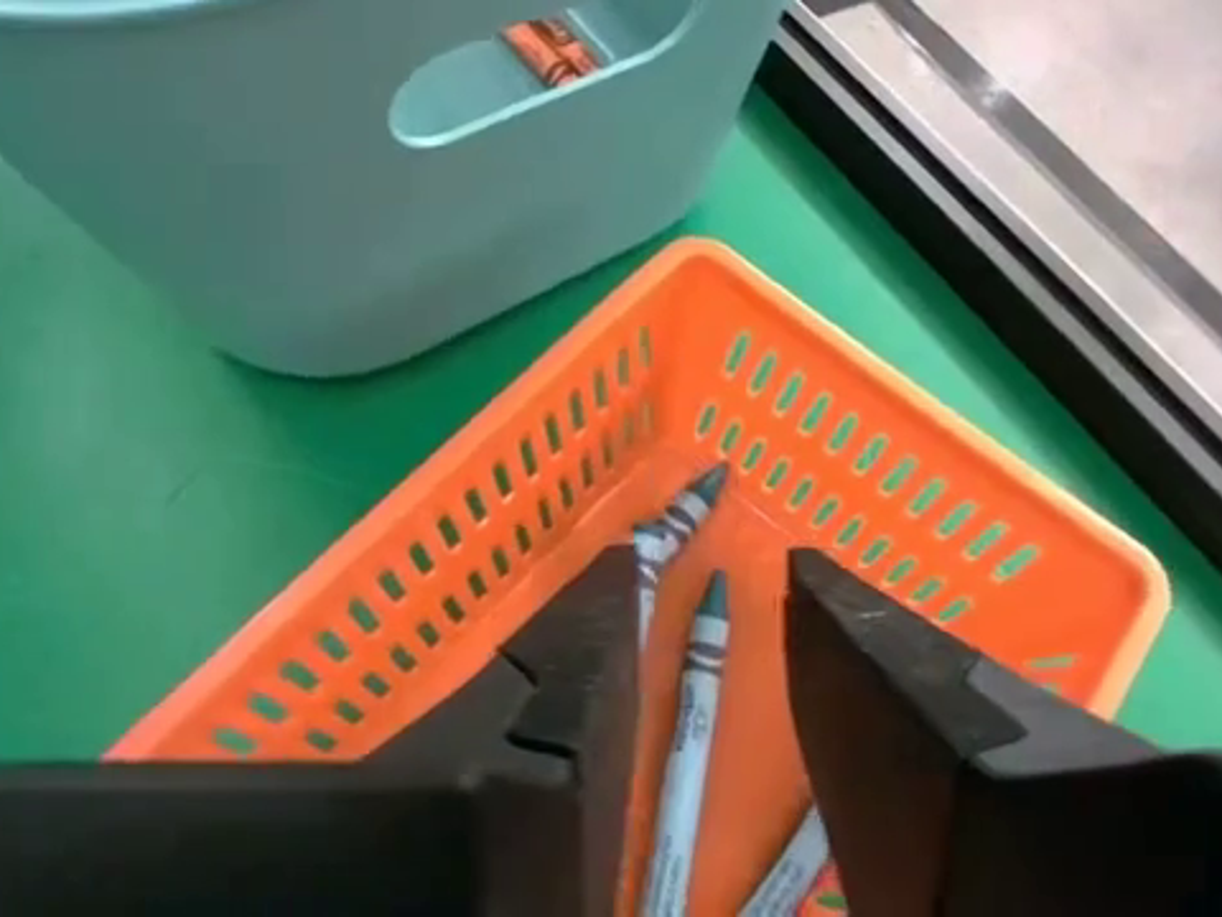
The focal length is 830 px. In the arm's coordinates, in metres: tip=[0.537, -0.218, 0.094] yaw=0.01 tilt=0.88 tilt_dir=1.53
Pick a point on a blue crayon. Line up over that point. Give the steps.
Blue crayon: at (709, 638)
Where the gripper would land: (684, 718)
Gap right in the picture ≈ 0.006 m
Gap up in the picture ≈ 0.017 m
Picture right, in the arm's axes = (cos(yaw), sin(yaw)) = (cos(0.01), sin(0.01)) = (1.000, 0.010)
Picture up, in the arm's axes = (-sin(yaw), cos(yaw)) = (-0.010, 1.000)
Move = gap right × picture right + gap up × picture up = 0.006 × (1.000, 0.010) + 0.017 × (-0.010, 1.000) = (0.006, 0.017) m
Target = tip + move = (0.537, -0.218) + (0.006, 0.017) = (0.543, -0.201) m
Distance to move = √(0.006² + 0.017²) = 0.018 m
Lined up to begin with (within 0.02 m)? 0.018 < 0.02, so yes
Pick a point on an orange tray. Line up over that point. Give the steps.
Orange tray: at (701, 373)
Where the gripper would land: (684, 718)
Gap right in the picture ≈ 0.004 m
Gap up in the picture ≈ 0.071 m
Picture right, in the arm's axes = (cos(yaw), sin(yaw)) = (cos(0.01), sin(0.01)) = (1.000, 0.010)
Picture up, in the arm's axes = (-sin(yaw), cos(yaw)) = (-0.010, 1.000)
Move = gap right × picture right + gap up × picture up = 0.004 × (1.000, 0.010) + 0.071 × (-0.010, 1.000) = (0.003, 0.071) m
Target = tip + move = (0.537, -0.218) + (0.003, 0.071) = (0.540, -0.147) m
Distance to move = √(0.003² + 0.071²) = 0.071 m
Lined up to begin with (within 0.02 m)? 0.071 ≥ 0.02, so no
